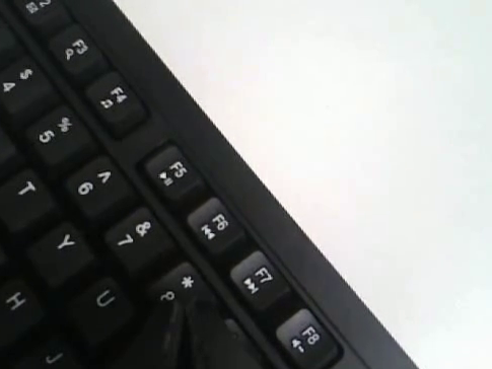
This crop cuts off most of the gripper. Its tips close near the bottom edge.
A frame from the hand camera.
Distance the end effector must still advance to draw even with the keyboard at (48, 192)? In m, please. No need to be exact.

0.03 metres from the fingertips.

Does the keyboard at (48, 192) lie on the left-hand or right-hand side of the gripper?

The answer is left.

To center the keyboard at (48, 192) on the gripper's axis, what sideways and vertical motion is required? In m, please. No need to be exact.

Go 0.04 metres to the left and 0.03 metres up.

